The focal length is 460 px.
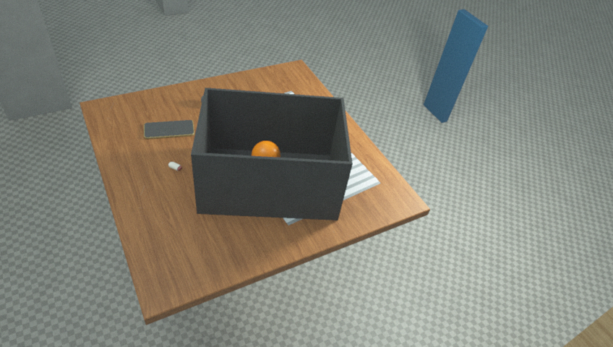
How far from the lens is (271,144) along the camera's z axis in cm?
122.2

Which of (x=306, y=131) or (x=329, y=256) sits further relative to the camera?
(x=329, y=256)

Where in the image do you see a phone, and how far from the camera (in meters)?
(168, 129), 1.411 meters

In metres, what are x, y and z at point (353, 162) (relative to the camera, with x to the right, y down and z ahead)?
(0.147, -0.035, 1.413)

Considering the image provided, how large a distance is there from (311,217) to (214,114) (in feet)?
1.313

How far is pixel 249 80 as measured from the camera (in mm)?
1648

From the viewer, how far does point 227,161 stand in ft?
3.516

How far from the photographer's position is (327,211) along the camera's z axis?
1.217 meters

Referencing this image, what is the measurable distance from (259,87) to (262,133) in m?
0.343

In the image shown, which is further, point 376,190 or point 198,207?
point 376,190

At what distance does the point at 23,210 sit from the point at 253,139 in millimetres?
1225

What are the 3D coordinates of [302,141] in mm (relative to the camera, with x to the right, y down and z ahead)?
(-12, -97, 1372)

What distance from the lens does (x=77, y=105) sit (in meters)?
2.433

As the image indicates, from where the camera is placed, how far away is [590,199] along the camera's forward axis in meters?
2.372

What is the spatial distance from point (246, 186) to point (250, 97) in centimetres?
26.7

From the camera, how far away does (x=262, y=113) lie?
129.0 centimetres

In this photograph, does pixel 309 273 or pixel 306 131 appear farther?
pixel 309 273

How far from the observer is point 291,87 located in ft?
5.411
